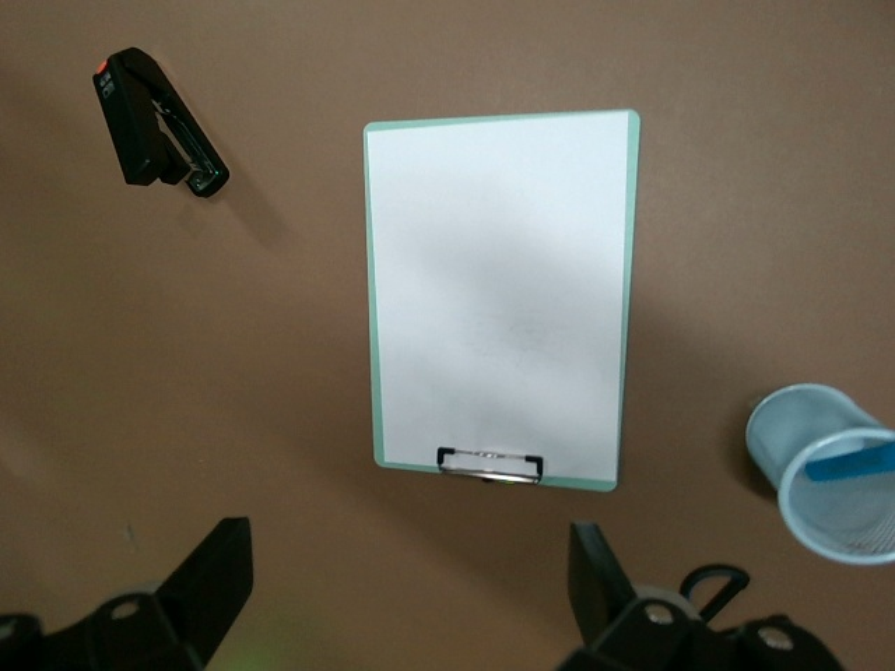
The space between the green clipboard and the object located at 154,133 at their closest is 0.132 meters.
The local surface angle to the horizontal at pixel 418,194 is 0°.
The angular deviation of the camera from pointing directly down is 19°.
